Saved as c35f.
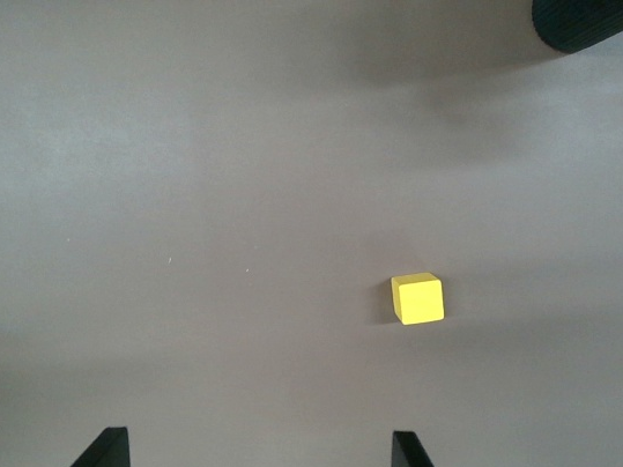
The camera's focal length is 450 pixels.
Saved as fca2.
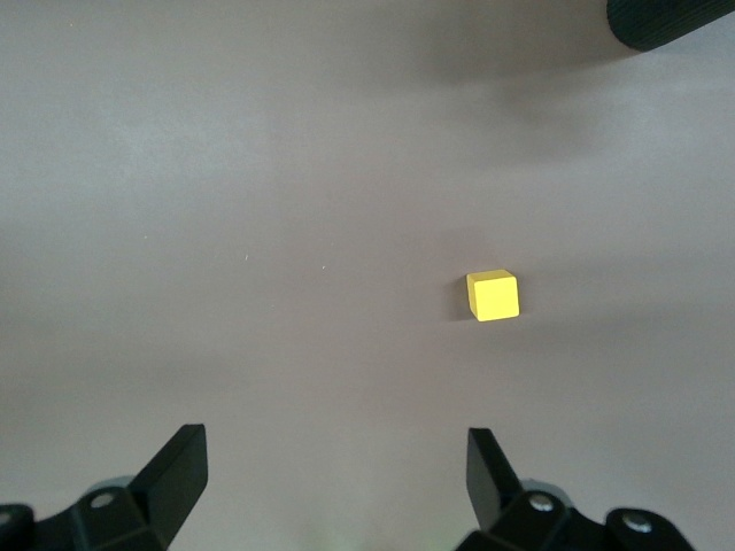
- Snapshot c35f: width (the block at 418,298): 6.1 centimetres
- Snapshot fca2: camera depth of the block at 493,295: 52.4 centimetres
